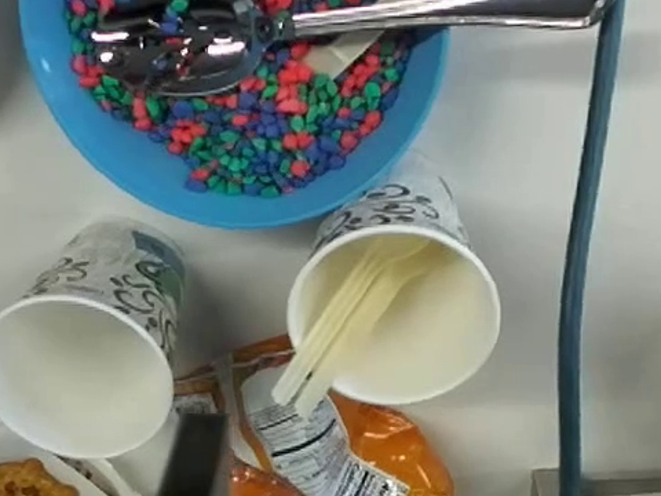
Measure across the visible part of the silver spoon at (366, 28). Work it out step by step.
True size ≈ 20.6 cm
Edges: (93, 43), (600, 17)
Apparent size = √((600 − 93)² + (43 − 17)²) = 508 px
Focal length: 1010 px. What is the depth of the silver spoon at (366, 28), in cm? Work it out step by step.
Depth = focal length × true size / apparent size = 1010 × 20.6 / 508 = 41.0 cm
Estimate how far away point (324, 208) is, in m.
0.449
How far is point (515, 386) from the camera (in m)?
0.574
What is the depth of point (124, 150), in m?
0.459
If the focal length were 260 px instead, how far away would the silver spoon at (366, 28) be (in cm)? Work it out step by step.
Depth = focal length × true size / apparent size = 260 × 20.6 / 508 = 10.5 cm
